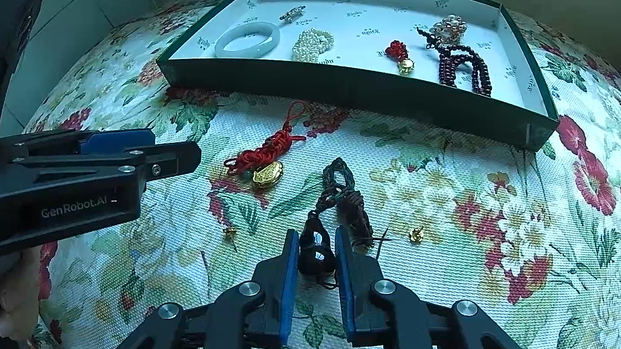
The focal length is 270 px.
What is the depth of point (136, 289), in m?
0.127
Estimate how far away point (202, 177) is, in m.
0.167
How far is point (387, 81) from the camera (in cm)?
15.3
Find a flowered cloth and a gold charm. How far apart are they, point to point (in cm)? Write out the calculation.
Flowered cloth: at (536, 273), depth ≈ 10.9 cm
Gold charm: at (266, 176), depth ≈ 15.6 cm
Offset in the image plane ≈ 16.7 cm
Depth offset = 15.6 - 10.9 = 4.7 cm
Distance = sqrt(offset in the image plane^2 + depth offset^2) = sqrt(16.7^2 + 4.7^2) = 17.3 cm
